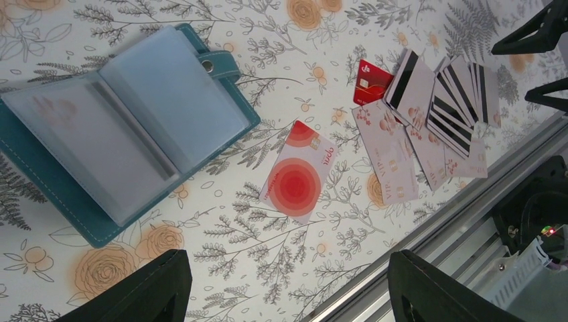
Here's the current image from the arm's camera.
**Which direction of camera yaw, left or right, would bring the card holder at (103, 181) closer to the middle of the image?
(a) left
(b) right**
(a) left

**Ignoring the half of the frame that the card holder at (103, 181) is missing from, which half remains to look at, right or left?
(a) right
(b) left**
(b) left

